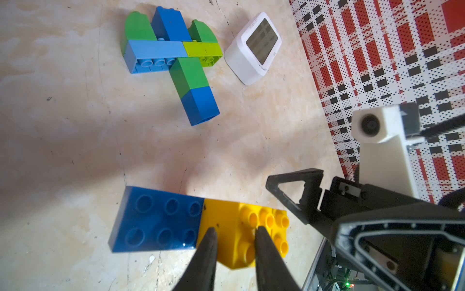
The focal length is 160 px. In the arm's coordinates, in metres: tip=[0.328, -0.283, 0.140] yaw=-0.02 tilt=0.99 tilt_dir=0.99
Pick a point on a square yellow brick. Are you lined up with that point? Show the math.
Square yellow brick: pixel (235, 218)
Where the gripper would land, going straight down: (235, 236)
Offset right in the image ≈ -0.004 m
Offset up in the image ≈ 0.009 m
Image right, in the arm's axes = (cos(yaw), sin(yaw)) = (cos(-0.02), sin(-0.02)) = (1.000, -0.020)
Image up, in the arm's axes = (-sin(yaw), cos(yaw)) = (0.020, 1.000)
Move = offset right × image right + offset up × image up = -0.004 × (1.000, -0.020) + 0.009 × (0.020, 1.000) = (-0.004, 0.009) m
Goal = tip + move = (0.328, -0.283) + (-0.004, 0.009) = (0.324, -0.274) m
Distance to move = √((-0.004)² + 0.009²) = 0.010 m
Lined up (within 0.02 m)? 0.010 < 0.02, so yes
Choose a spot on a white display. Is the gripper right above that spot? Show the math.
White display: pixel (252, 50)
Where the gripper would land, going straight down: (235, 236)
Offset right in the image ≈ 0.095 m
Offset up in the image ≈ 0.249 m
Image right, in the arm's axes = (cos(yaw), sin(yaw)) = (cos(-0.02), sin(-0.02)) = (1.000, -0.020)
Image up, in the arm's axes = (-sin(yaw), cos(yaw)) = (0.020, 1.000)
Move = offset right × image right + offset up × image up = 0.095 × (1.000, -0.020) + 0.249 × (0.020, 1.000) = (0.100, 0.247) m
Goal = tip + move = (0.328, -0.283) + (0.100, 0.247) = (0.428, -0.036) m
Distance to move = √(0.100² + 0.247²) = 0.266 m
Lined up (within 0.02 m)? 0.266 ≥ 0.02, so no
